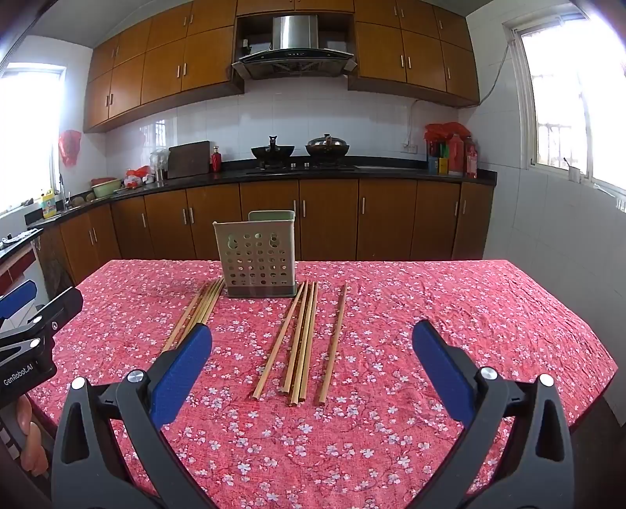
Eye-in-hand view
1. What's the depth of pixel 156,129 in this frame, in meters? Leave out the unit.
1.69
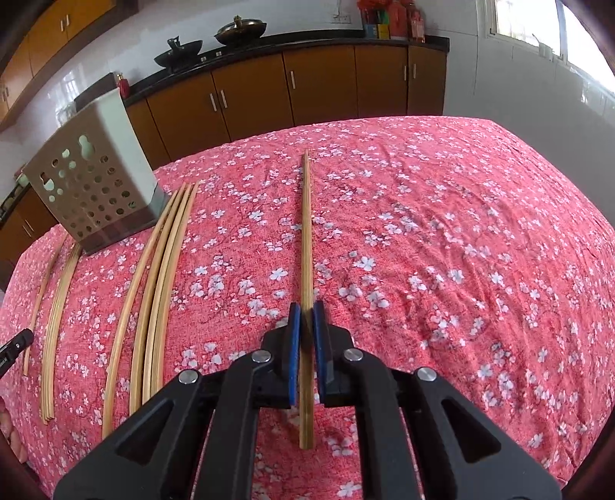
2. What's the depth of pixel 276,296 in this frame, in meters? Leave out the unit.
0.14
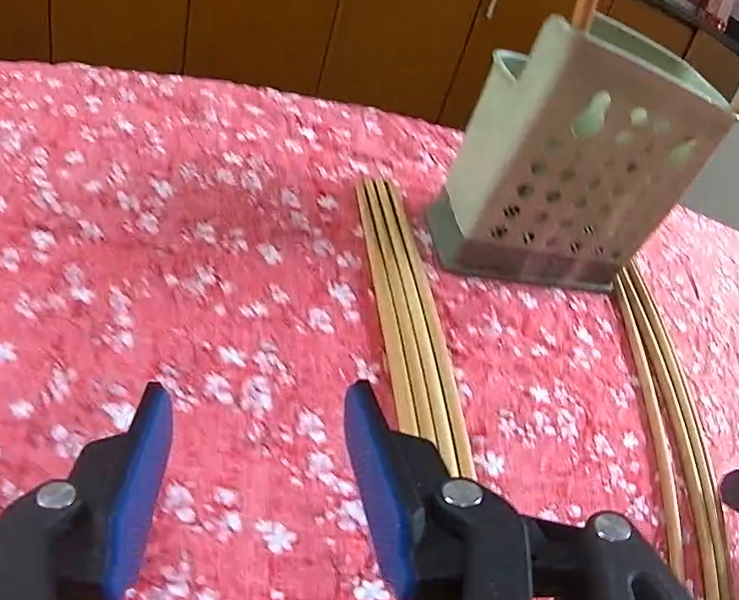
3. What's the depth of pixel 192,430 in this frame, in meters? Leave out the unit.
0.17
